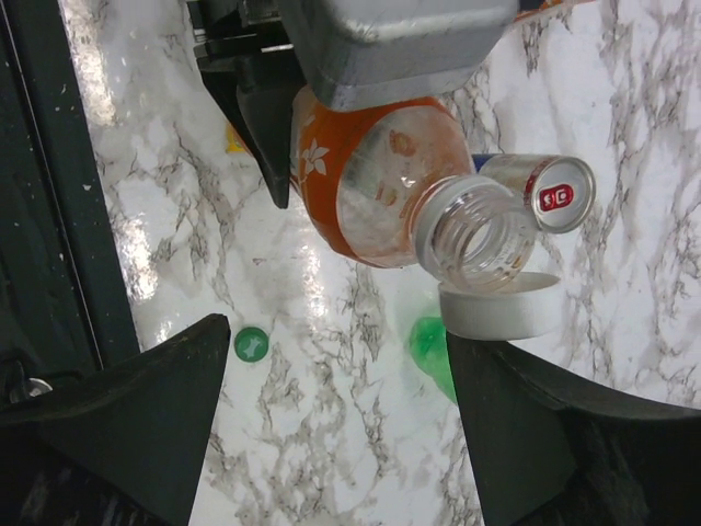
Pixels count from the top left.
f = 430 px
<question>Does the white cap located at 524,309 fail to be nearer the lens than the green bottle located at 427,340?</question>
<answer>No.</answer>
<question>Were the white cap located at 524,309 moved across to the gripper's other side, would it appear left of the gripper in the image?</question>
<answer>Yes.</answer>
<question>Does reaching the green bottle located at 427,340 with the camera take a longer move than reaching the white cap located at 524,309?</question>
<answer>Yes.</answer>
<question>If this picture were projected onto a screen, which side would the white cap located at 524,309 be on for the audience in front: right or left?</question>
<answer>Right.</answer>
